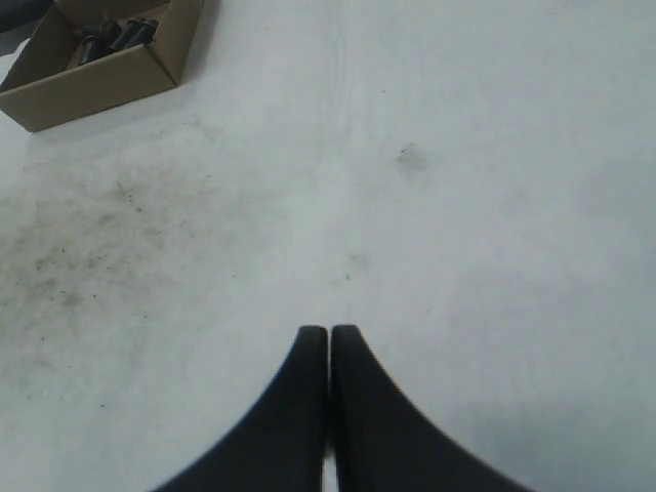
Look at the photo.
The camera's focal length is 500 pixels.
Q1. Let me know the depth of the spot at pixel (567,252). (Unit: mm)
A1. ~202 mm

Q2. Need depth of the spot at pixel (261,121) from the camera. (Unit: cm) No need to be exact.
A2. ~32 cm

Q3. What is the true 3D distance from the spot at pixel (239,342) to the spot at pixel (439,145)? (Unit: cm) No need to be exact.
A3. ~14 cm

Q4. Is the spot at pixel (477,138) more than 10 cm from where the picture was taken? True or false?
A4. True

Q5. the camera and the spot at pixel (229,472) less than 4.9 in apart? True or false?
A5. True

